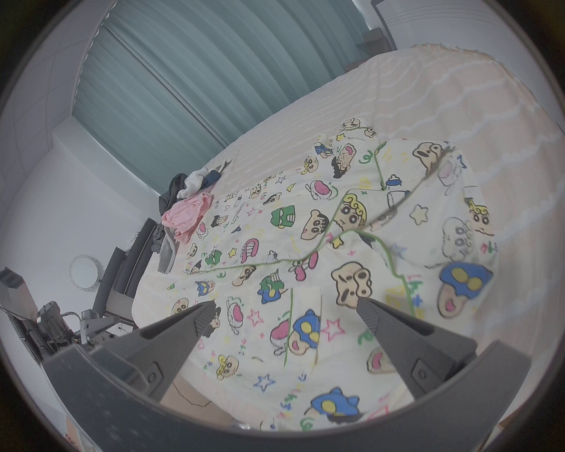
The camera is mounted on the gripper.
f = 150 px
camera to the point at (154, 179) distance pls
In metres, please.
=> 1.838
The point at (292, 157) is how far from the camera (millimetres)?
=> 384
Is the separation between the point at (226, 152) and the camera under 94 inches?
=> Yes
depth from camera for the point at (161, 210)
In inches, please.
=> 26.2
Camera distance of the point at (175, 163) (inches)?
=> 64.7
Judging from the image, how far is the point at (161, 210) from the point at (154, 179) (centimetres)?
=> 188.2
